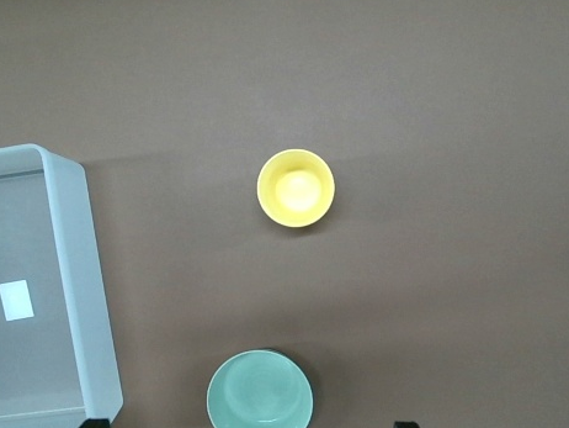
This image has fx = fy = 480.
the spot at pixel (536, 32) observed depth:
54.4 centimeters.
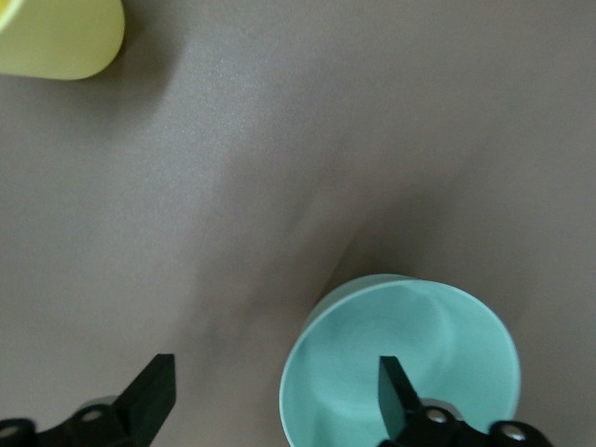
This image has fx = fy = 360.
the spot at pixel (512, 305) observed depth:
22.0 centimeters.
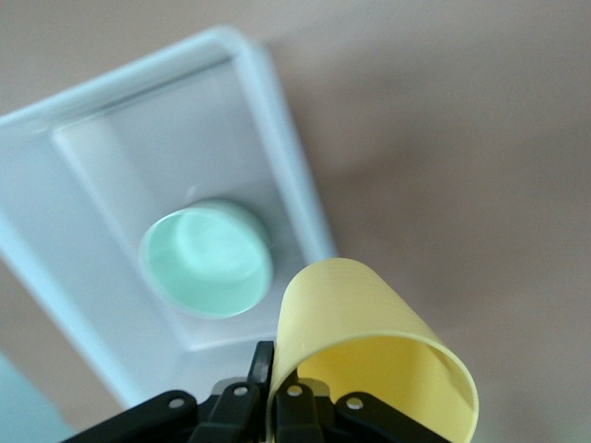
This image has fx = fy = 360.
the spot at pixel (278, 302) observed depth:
40.8 centimeters.
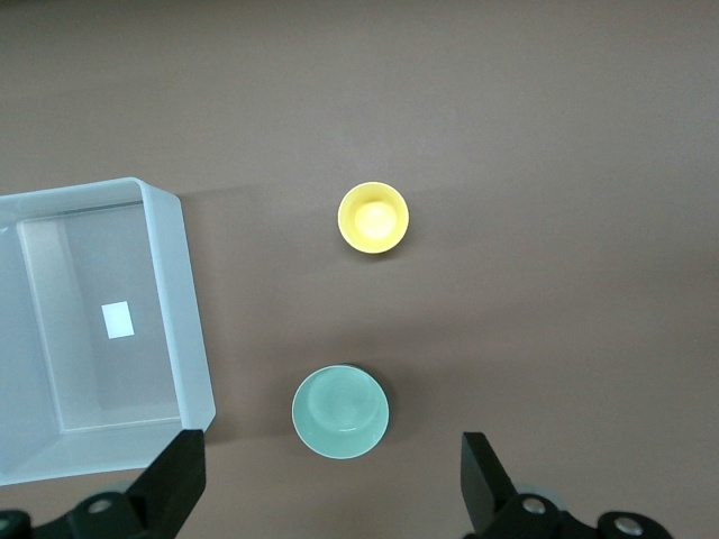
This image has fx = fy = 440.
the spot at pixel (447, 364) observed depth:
56.7 centimeters.
